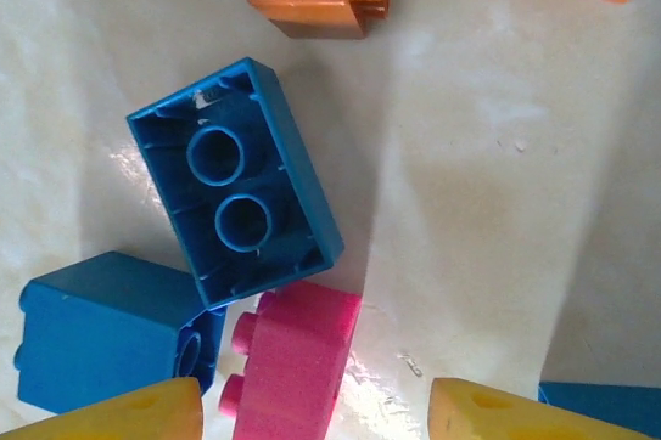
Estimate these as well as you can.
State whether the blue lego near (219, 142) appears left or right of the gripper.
Left.
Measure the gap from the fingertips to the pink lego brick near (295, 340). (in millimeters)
Approx. 13 millimeters.
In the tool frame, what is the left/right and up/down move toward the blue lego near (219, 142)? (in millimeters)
22 millimeters to the left, 40 millimeters up.
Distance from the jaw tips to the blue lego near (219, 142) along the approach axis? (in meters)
Approx. 0.041 meters.
